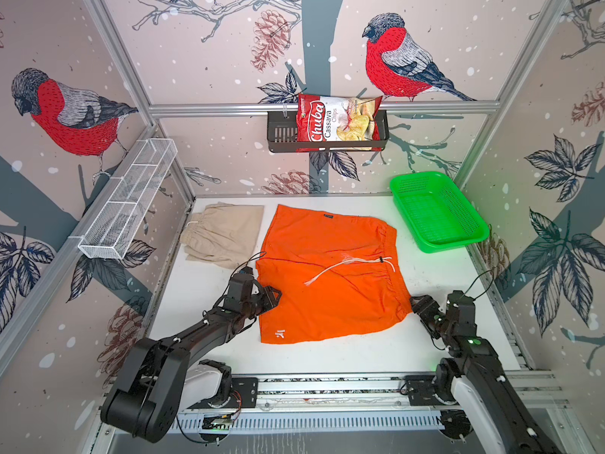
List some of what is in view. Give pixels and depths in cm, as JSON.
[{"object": "green plastic basket", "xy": [427, 203], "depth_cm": 121.0}]
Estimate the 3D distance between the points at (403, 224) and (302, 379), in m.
0.692
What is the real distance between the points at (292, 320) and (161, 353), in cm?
46.9
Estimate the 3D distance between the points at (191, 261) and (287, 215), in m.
0.409
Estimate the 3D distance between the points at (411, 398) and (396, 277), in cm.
35.6
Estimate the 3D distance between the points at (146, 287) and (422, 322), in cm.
91.0
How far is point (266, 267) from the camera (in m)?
0.982
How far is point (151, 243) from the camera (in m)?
0.986
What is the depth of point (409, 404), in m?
0.733
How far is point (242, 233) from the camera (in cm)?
109.2
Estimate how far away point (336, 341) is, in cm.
83.9
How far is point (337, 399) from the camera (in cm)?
74.0
